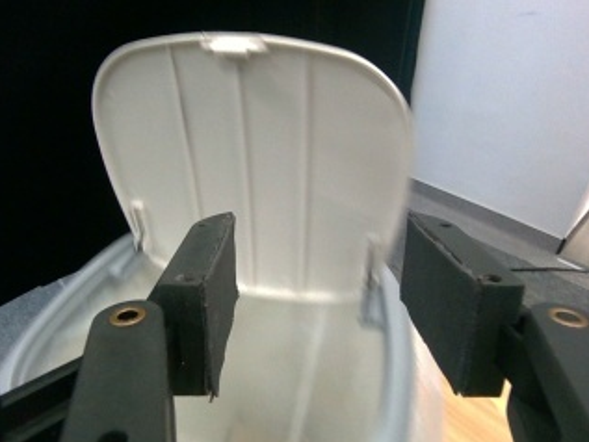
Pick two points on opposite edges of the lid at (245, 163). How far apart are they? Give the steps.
True span ≈ 16.6 cm
Edges: (103, 150), (408, 179)
Span in pixels = √((408 - 103)² + (179 - 150)²) = 306 px
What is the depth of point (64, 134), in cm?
108.9
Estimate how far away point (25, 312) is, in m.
1.291
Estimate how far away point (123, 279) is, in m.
0.250
